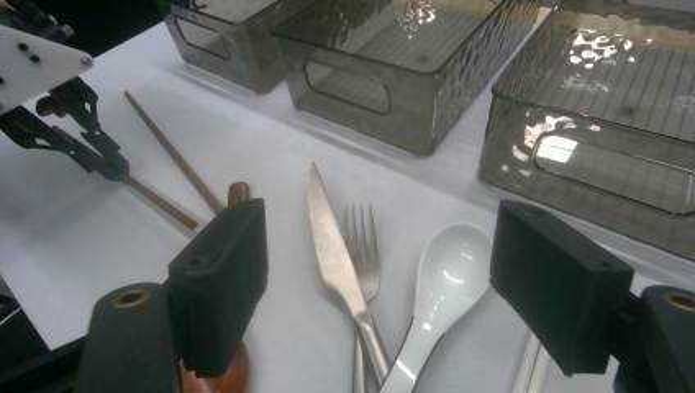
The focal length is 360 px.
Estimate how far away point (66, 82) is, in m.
0.255
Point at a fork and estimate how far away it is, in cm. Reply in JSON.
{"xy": [361, 233], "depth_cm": 24.8}
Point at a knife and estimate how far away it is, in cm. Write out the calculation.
Position in the image: (338, 274)
Endpoints: (324, 282), (353, 271)
Apparent size = sqrt((353 - 324)^2 + (282 - 271)^2) = 31 px
Physical size ≈ 1.9 cm
Distance from the camera = focal length * physical size / apparent size = 360 * 1.9 / 31 = 22.1 cm
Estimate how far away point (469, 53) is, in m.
0.260
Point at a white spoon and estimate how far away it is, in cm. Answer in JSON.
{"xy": [454, 261], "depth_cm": 21.2}
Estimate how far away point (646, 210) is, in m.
0.199
